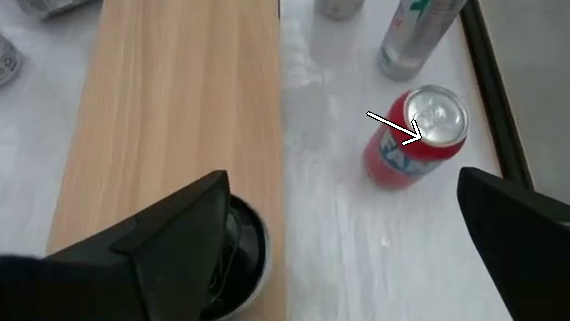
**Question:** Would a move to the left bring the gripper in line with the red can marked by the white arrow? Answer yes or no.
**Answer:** No.

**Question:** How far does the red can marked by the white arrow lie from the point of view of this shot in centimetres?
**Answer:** 27.0 cm.

